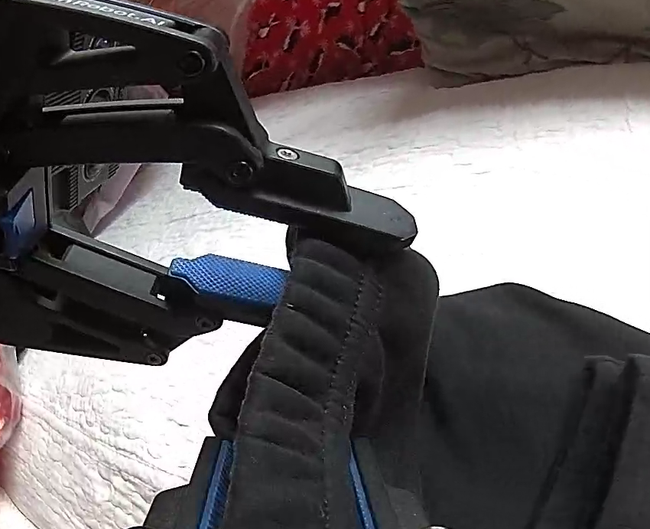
Operator: what is distance of the spot at <570, 501> to the camera
Robot: 15.7 centimetres
Operator: Tell me the distance from the camera to the spot at <216, 8>.
Robot: 61.6 centimetres
Operator: Point to a ribbed waistband.
Robot: <316, 354>
